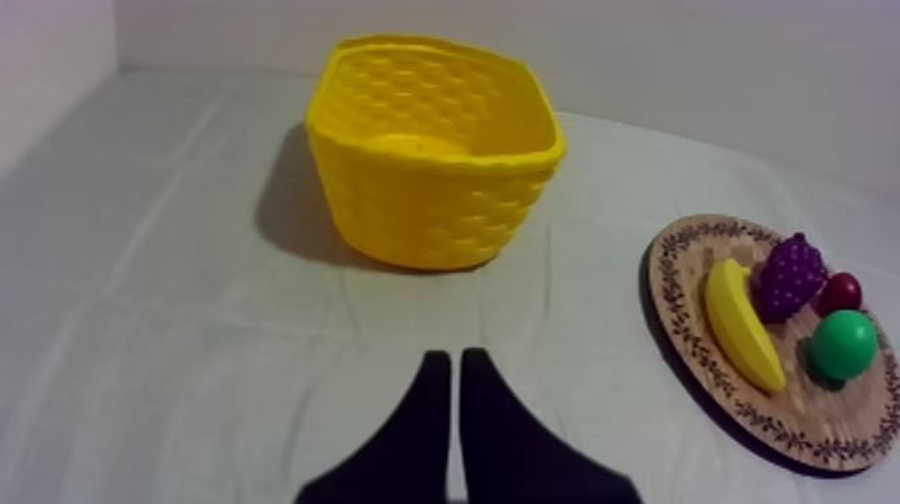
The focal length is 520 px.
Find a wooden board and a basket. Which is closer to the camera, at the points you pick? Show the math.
Wooden board: pixel (827, 422), depth ≈ 34.2 cm
Basket: pixel (445, 123), depth ≈ 54.2 cm
Compare the depths: 34.2 < 54.2
Closer: wooden board
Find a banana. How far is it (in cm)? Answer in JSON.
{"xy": [738, 330], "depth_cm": 37.5}
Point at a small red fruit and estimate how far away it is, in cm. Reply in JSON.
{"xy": [841, 292], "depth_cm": 43.6}
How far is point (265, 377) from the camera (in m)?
0.310
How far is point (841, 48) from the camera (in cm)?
60.8
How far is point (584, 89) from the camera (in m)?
0.674
